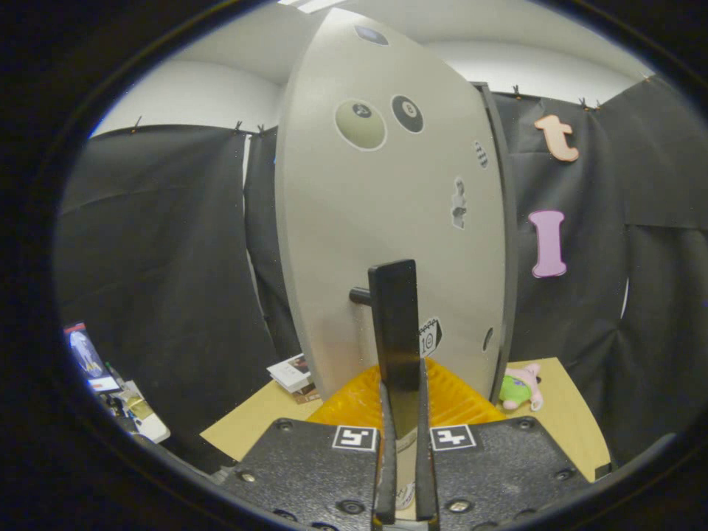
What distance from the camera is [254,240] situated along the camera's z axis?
1.156 meters

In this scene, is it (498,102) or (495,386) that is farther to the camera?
(498,102)

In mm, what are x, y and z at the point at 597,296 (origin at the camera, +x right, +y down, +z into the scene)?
(1044, 155, 607)

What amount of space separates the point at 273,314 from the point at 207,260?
47.1 centimetres

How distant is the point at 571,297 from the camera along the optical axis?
681 millimetres

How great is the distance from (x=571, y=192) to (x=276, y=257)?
1.378 meters

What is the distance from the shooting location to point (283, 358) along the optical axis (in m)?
1.226

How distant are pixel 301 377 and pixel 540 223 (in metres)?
1.098

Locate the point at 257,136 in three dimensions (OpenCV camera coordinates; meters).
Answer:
(-0.635, -0.870, 1.137)

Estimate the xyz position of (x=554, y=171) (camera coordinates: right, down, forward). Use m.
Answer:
(0.776, -0.456, 0.624)

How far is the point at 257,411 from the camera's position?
24.76 inches

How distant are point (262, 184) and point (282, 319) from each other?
2.654 feet

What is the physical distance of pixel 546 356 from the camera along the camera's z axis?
2.498ft

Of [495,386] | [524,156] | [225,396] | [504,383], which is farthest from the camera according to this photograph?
[225,396]

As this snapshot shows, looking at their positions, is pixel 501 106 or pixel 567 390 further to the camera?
pixel 501 106

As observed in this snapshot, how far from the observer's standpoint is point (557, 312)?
0.721 metres

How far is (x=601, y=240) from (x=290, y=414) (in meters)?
1.438

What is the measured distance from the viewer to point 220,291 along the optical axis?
1023mm

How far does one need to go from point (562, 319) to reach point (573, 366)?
37.5 cm

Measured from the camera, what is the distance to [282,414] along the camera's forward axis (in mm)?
620

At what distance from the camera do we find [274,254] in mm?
1131

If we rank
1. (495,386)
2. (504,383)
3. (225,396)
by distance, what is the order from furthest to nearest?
(225,396)
(504,383)
(495,386)

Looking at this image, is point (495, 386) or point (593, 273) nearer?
point (495, 386)
